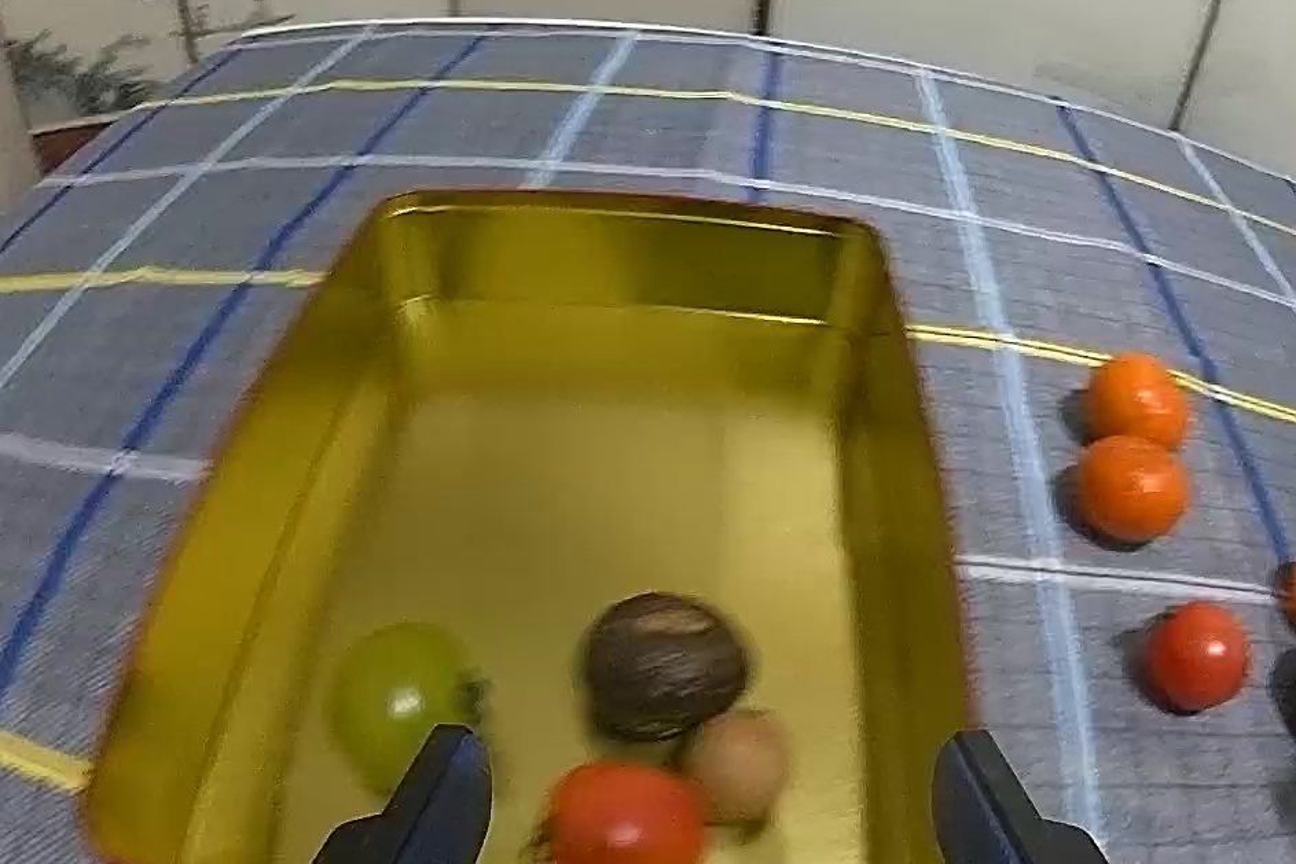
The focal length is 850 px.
Operator: Would the gold-lined red tin at x=850, y=305 be on the left or right hand side of a person looking over the camera's shoulder?
1: left
2: right
Robot: 2
Operator: Which way could the green tomato at x=403, y=703 slide in the image and risk hitting the dark brown fruit at x=664, y=683, left or right?
1: right
2: left
Robot: 1
Operator: In a NumPy image array indexed as img[row, col] with row 0 at the top, is the row index of the green tomato at x=403, y=703 larger than that of the red tomato at x=630, y=834?
1: no
2: yes
Robot: 1
Operator: If this image were projected onto a see-through screen, is the green tomato at x=403, y=703 on the left or right for viewers behind the screen?
1: right
2: left
Robot: 1
